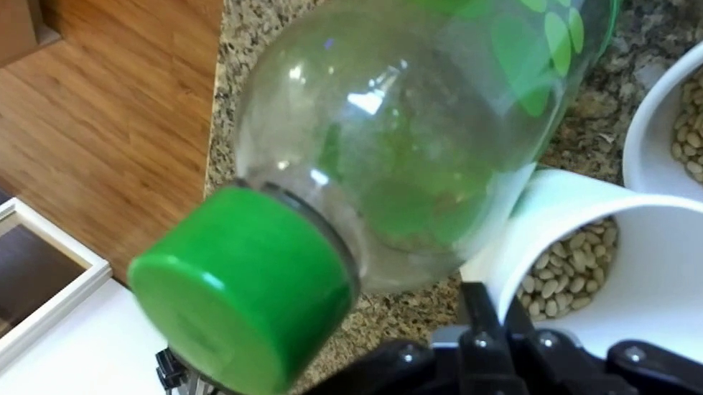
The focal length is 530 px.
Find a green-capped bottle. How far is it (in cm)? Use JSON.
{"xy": [408, 92], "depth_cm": 12.2}
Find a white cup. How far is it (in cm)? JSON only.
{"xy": [688, 295], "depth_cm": 19.1}
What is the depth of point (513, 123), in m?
0.144
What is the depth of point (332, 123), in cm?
11.7
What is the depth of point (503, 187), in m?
0.146
